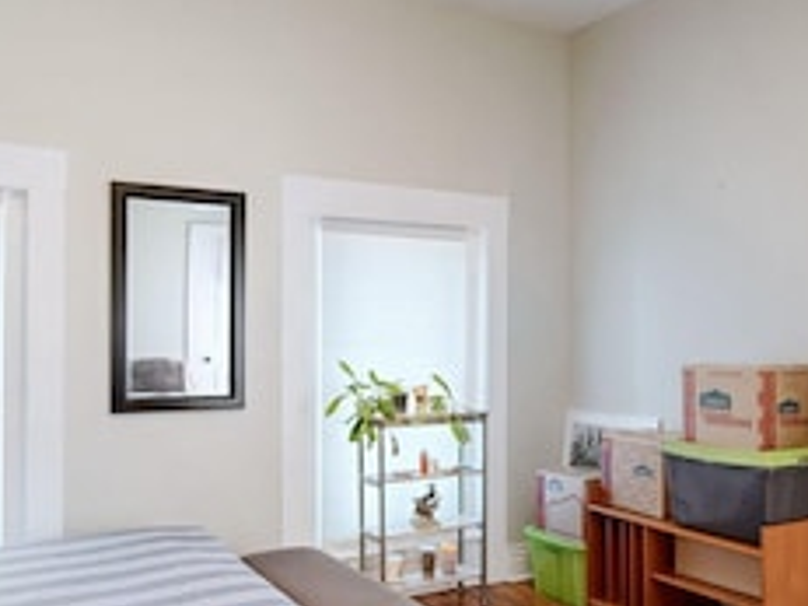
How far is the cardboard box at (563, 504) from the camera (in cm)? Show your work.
Opposite edges: (572, 467), (572, 539)
Real size ≈ 33.0 cm
Size in the image = 539 - 467 = 72 px
Focal length ≈ 860 px
Depth = focal length × real size / size in the image = 860 × 33.0 / 72 = 394.2 cm
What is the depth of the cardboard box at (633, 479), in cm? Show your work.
Opposite edges: (634, 429), (634, 512)
Real size ≈ 34.2 cm
Size in the image = 512 - 429 = 83 px
Depth = focal length × real size / size in the image = 860 × 34.2 / 83 = 354.4 cm
